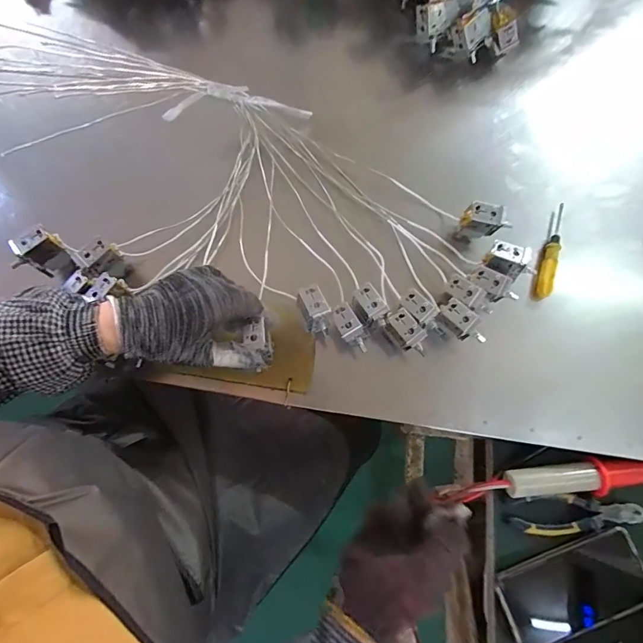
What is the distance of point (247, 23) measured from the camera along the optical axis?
624mm

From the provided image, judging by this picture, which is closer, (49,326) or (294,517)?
(49,326)

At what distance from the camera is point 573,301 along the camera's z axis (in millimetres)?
508

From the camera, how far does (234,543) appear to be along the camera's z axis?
0.471 m

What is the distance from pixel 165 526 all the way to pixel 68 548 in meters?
0.162

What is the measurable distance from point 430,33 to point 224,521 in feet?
2.170

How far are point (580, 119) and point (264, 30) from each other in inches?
19.42

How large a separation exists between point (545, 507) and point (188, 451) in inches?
17.26

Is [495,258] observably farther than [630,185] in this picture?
No

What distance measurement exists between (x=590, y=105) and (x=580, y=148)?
7.0 centimetres

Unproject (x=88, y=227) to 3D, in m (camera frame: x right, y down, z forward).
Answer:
(-0.333, -0.135, 0.564)

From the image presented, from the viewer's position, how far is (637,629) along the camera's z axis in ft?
1.478

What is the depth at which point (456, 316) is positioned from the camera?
1.381 ft

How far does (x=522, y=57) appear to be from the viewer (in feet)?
1.864

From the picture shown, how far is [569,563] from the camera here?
0.572 metres

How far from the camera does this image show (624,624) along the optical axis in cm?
45.2

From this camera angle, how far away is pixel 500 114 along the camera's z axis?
0.546m

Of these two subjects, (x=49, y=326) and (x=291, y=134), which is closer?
(x=49, y=326)

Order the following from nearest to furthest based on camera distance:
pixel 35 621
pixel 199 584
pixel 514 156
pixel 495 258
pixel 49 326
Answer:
pixel 35 621 → pixel 49 326 → pixel 199 584 → pixel 495 258 → pixel 514 156

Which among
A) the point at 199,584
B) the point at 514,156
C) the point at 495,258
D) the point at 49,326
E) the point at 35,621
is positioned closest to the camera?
the point at 35,621

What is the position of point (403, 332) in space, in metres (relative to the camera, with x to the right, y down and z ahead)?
(0.084, 0.011, 0.417)

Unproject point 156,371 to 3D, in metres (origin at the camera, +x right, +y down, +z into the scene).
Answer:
(-0.200, 0.059, 0.481)

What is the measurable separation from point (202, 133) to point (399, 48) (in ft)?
1.123
